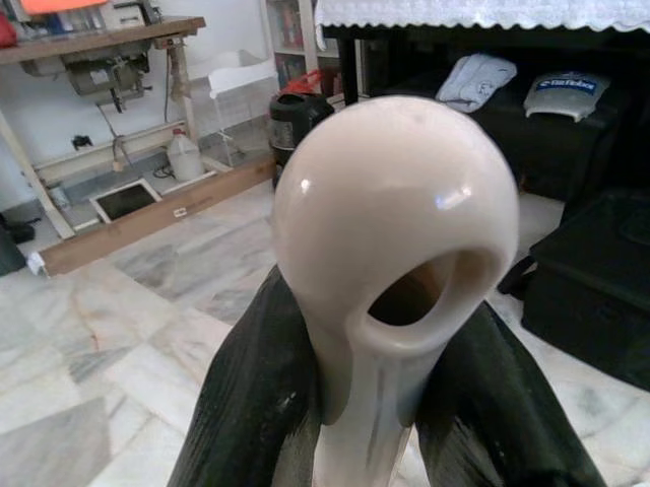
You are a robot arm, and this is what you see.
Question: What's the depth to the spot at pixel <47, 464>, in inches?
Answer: 36.3 in.

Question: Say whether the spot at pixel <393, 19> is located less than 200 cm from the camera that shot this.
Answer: Yep.

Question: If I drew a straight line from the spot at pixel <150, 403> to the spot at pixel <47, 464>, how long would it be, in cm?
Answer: 23.2 cm.

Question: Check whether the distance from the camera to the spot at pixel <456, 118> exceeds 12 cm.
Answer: Nope.

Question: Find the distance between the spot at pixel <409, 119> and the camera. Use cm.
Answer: 6.2 cm.

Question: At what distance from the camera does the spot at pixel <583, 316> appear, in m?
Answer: 0.933 m.

